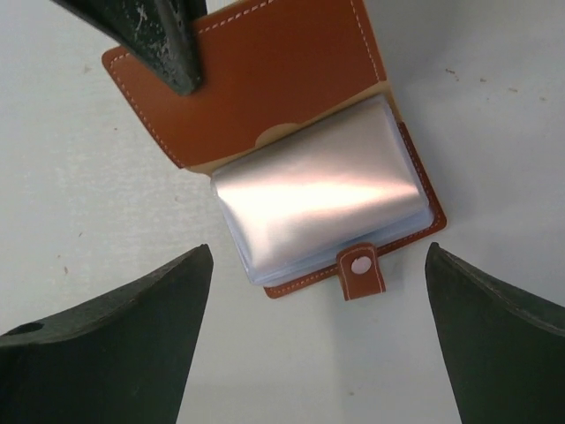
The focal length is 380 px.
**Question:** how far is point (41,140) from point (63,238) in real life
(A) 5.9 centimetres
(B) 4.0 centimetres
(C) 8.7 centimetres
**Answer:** A

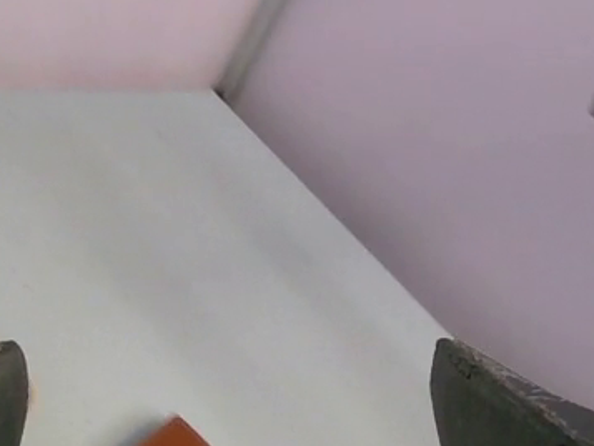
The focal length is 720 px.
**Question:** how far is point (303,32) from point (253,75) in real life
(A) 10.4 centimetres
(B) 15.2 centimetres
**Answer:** A

